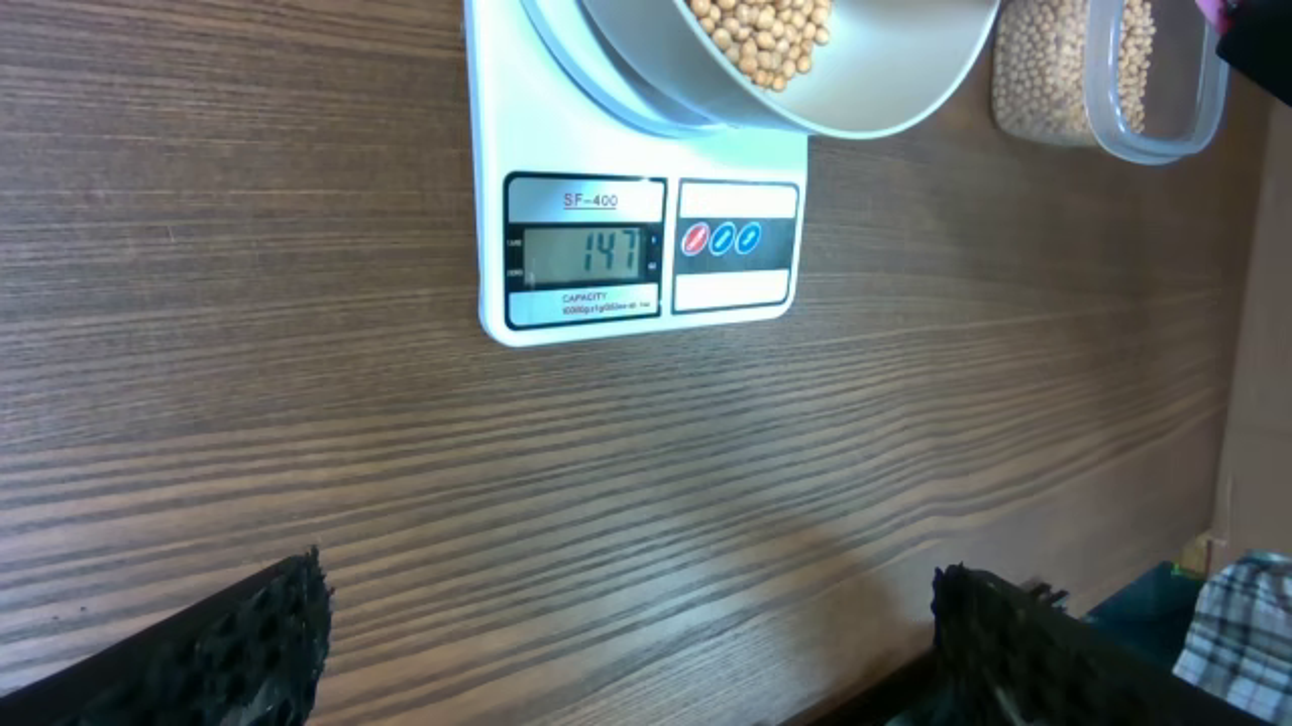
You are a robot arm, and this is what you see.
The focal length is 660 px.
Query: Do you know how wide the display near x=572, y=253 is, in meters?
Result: Close to 0.019 meters.
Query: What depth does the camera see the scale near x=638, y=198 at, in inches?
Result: 9.9 inches or so.
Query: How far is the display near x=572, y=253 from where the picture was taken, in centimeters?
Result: I'd estimate 24.1 centimeters.
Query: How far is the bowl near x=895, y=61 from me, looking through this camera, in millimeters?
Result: I'd say 235 millimeters.
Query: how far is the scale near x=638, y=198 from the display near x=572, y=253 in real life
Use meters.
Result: That's roughly 0.035 meters.
